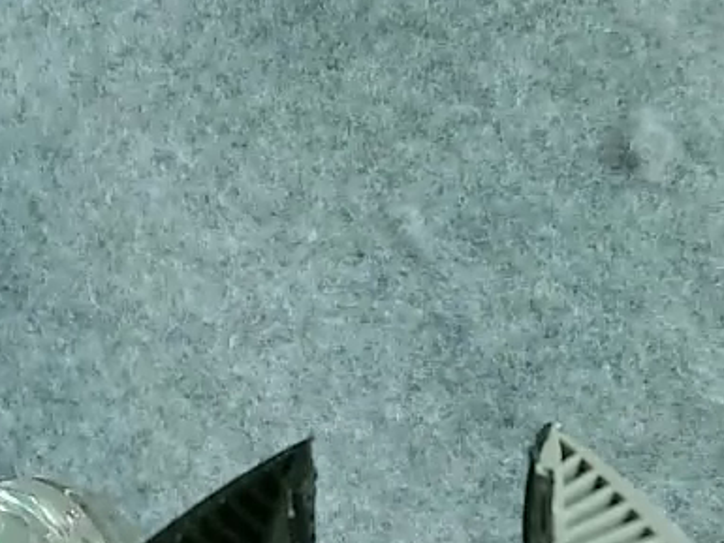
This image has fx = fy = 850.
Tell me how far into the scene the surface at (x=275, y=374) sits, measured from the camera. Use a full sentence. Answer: The estimated depth of the surface at (x=275, y=374) from the camera is 23.8 centimeters.
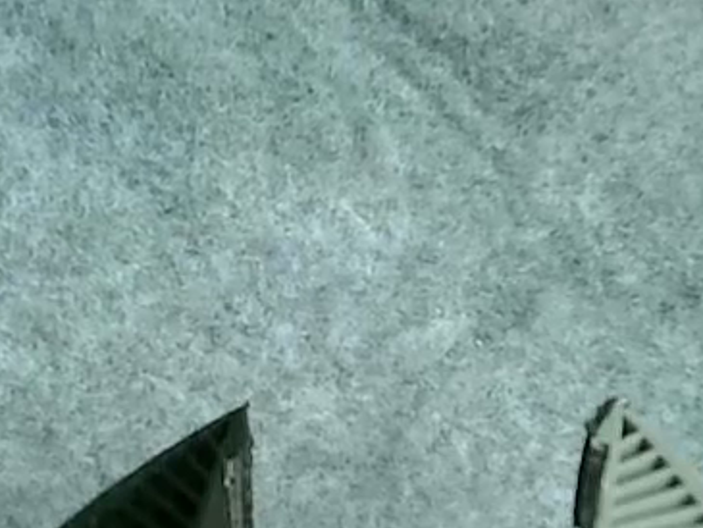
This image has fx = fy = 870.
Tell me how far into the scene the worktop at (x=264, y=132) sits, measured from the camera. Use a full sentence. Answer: The estimated depth of the worktop at (x=264, y=132) from the camera is 14.1 centimeters.
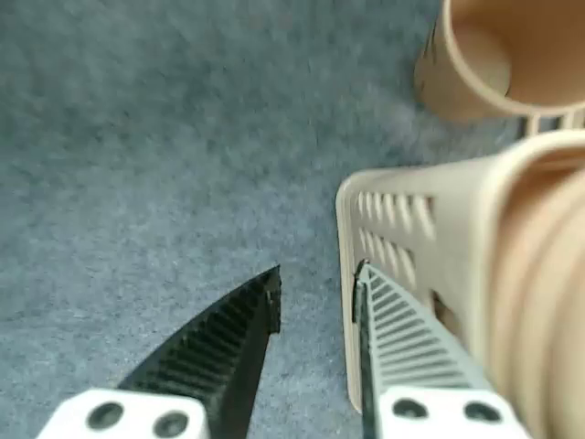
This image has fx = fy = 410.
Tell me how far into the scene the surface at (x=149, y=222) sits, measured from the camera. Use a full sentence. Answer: The estimated depth of the surface at (x=149, y=222) from the camera is 24.6 centimeters.
